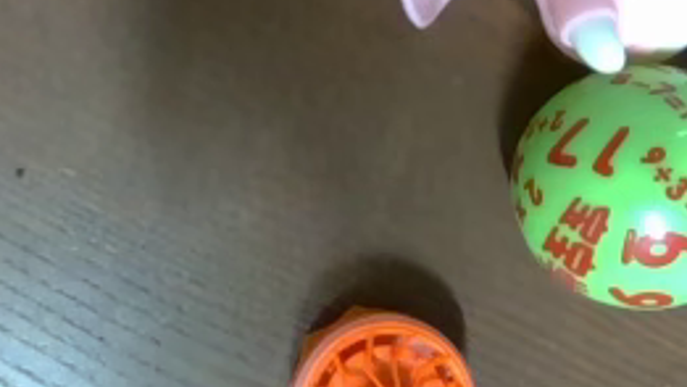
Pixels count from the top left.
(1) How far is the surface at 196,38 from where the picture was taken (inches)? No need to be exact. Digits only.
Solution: 10
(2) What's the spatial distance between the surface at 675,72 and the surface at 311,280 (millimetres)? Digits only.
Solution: 117
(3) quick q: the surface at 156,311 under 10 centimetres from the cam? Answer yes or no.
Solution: no
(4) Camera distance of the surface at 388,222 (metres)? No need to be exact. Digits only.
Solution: 0.27
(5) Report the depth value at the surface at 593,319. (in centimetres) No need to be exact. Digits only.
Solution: 28
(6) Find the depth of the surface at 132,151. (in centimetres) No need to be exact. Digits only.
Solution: 25
